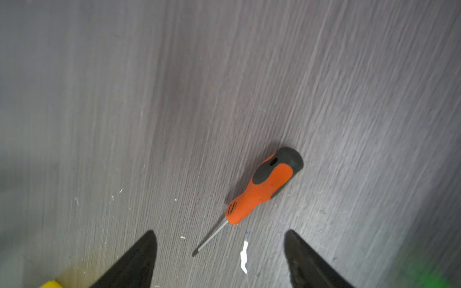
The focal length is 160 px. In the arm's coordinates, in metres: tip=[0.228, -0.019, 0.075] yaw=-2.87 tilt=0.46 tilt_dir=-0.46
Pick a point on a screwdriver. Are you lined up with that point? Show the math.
Screwdriver: pixel (284, 164)
Spot straight below the gripper: (244, 192)
Error right in the image: about 0.032 m
Error up in the image: about 0.029 m
Image right, in the arm's axes = (cos(yaw), sin(yaw)) = (cos(-2.87), sin(-2.87)) = (-0.963, -0.268)
Image up, in the arm's axes = (-sin(yaw), cos(yaw)) = (0.268, -0.963)
Move = error right * image right + error up * image up = 0.032 * (-0.963, -0.268) + 0.029 * (0.268, -0.963) = (-0.023, -0.037) m
Target = tip + move = (0.228, -0.019) + (-0.023, -0.037) = (0.205, -0.056) m
Distance to move = sqrt((-0.023)^2 + (-0.037)^2) = 0.044 m
Lined up (within 0.02 m)? 0.044 >= 0.02, so no
